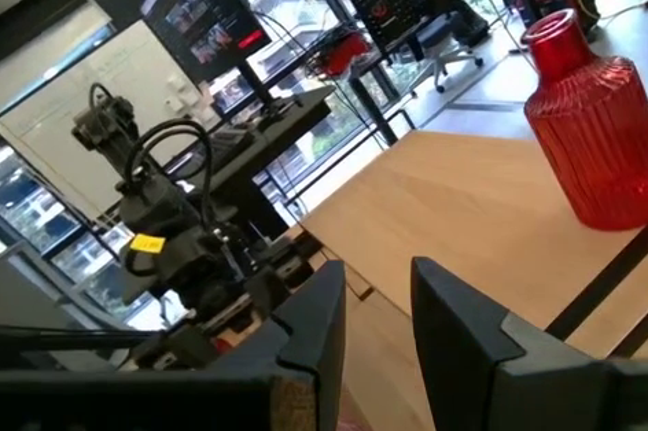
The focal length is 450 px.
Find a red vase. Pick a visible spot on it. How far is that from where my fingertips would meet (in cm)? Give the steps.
Where the fingertips would meet: at (379, 276), depth ≈ 10.9 cm
Red vase: at (588, 106), depth ≈ 23.0 cm
Ahead = object depth − fingertip depth = 23.0 − 10.9 = 12.1 cm
Right of the fingertips ≈ 12.1 cm
Down from the fingertips ≈ -6.8 cm
Distance = √(ahead² + right² + down²) = √(12.1² + 12.1² + (-6.8)²) = 18.4 cm
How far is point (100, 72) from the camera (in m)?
2.907
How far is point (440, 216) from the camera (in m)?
0.396
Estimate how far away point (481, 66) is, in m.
3.542
